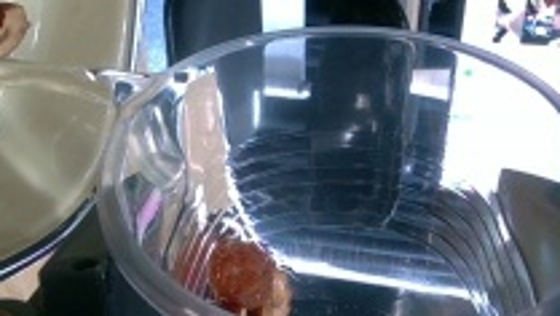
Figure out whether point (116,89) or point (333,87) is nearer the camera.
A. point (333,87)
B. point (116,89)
A
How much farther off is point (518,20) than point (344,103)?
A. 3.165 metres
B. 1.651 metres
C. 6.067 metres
B
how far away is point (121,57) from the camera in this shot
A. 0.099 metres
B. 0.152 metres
B
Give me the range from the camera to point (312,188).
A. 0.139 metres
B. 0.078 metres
A
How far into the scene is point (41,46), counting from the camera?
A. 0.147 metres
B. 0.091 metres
A
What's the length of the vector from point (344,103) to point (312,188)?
0.024 metres
